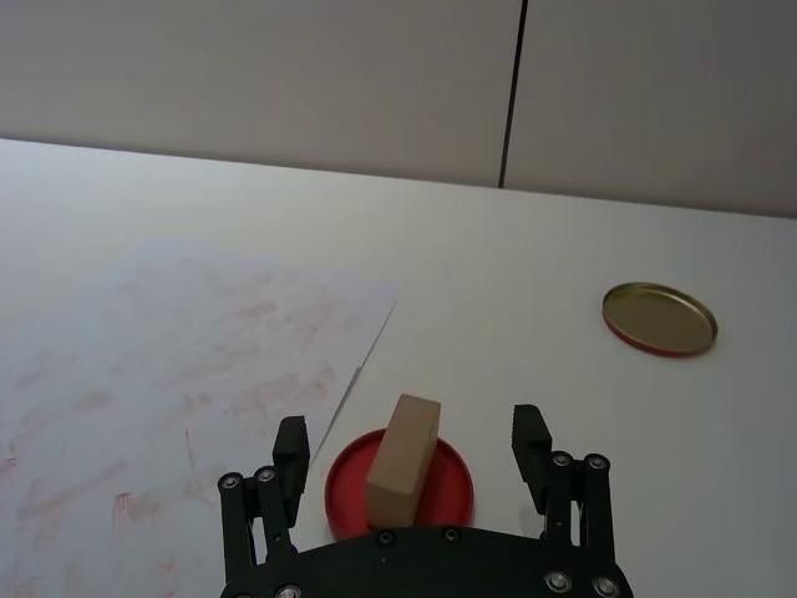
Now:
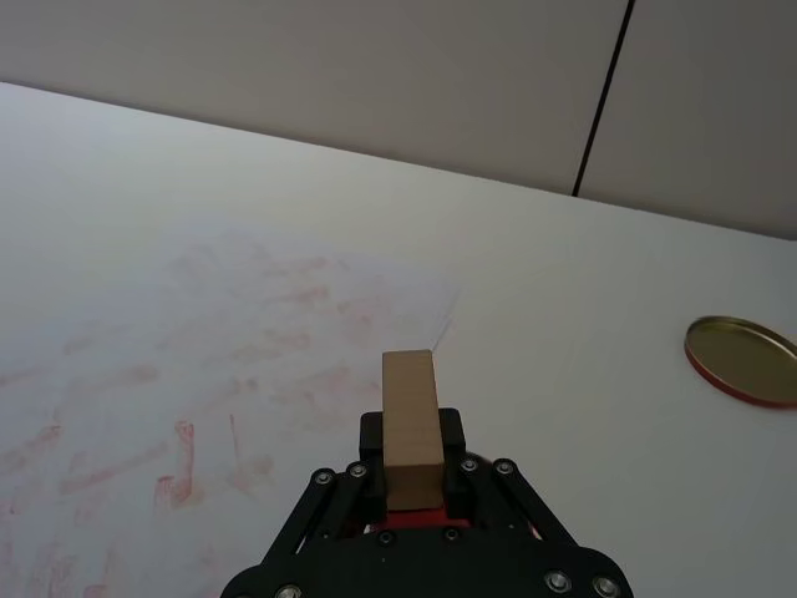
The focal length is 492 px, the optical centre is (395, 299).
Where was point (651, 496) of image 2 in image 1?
[577, 451]
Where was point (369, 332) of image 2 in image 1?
[312, 336]
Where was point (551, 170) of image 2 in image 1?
[476, 165]
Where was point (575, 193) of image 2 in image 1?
[501, 184]
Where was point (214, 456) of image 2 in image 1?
[170, 469]
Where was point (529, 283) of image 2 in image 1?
[462, 274]
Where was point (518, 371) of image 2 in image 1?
[453, 356]
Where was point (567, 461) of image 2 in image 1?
[500, 431]
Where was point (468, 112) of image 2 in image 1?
[393, 121]
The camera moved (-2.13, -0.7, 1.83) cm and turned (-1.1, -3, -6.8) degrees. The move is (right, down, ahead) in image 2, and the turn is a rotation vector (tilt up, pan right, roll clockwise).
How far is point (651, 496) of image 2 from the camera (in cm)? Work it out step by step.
Match in image 1: (577, 451)
Lens distortion: small
With the camera's turn undone = (577, 451) rotated by (1.1, 3, 6.8) degrees = (586, 466)
Shift in x = 586 − 651 = -65 px
Pixels from centre = 586 − 395 = 191 px
Depth = (focal length × move right − pixels from centre × move ahead) ÷ shift = (492 × (-2.13) − 191 × 1.83) ÷ (-65) = (-1047.96 − 349.53) ÷ (-65) = -1397.49 ÷ (-65) = 21.5 cm
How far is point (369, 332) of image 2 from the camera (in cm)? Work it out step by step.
Match in image 1: (312, 336)
Lens distortion: small
With the camera's turn undone = (312, 336) rotated by (1.1, 3, 6.8) degrees = (335, 318)
Shift in x = 335 − 369 = -34 px
Pixels from centre = 335 − 395 = -60 px
Depth = (focal length × move right − pixels from centre × move ahead) ÷ shift = (492 × (-2.13) − (-60) × 1.83) ÷ (-34) = (-1047.96 − (-109.8)) ÷ (-34) = -938.16 ÷ (-34) = 27.6 cm
